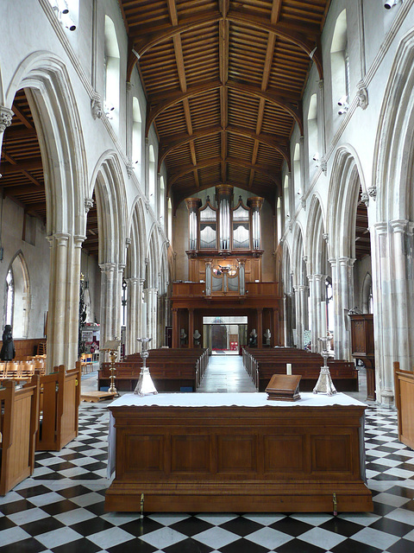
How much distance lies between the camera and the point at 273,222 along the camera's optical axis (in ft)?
85.1

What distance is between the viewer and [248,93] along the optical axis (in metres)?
16.3

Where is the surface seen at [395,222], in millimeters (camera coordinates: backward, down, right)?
(-8211, -973, 3402)

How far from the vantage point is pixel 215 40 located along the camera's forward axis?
13758 millimetres

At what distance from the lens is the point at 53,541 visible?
10.1 ft

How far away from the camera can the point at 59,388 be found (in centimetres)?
539

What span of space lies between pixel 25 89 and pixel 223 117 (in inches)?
473

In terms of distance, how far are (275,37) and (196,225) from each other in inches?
492

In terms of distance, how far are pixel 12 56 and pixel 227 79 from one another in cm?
1133

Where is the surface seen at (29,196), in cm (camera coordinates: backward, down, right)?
(-1548, -271, -603)

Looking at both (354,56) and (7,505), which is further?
(354,56)

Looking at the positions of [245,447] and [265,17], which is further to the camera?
[265,17]

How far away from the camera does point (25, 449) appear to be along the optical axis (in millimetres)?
4398

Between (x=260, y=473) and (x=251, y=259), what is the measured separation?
69.3ft

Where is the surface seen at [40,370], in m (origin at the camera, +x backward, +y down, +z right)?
(-9.40, 1.93, -3.43)

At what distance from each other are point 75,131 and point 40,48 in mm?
1883

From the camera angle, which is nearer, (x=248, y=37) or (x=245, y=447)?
(x=245, y=447)

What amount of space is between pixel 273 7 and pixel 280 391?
1152 centimetres

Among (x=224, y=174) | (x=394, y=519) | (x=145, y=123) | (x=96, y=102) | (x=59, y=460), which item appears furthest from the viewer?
(x=224, y=174)

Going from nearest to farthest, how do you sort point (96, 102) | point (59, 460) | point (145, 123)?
point (59, 460), point (96, 102), point (145, 123)

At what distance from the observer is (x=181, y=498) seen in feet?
11.4

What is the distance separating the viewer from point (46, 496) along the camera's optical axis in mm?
3904

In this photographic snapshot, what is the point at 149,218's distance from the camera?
1730 centimetres
